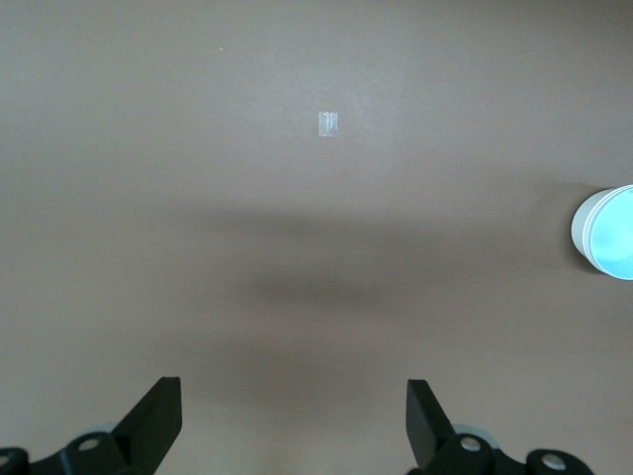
### Given the spot at pixel (348, 148) and the spot at pixel (164, 389), return the one closer to the camera.
the spot at pixel (164, 389)

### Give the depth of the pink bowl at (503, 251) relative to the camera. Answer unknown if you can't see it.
unknown

### Checking: how far is the table at (293, 391) from my camera right now? Answer unknown if you can't see it.
around 59.7 cm

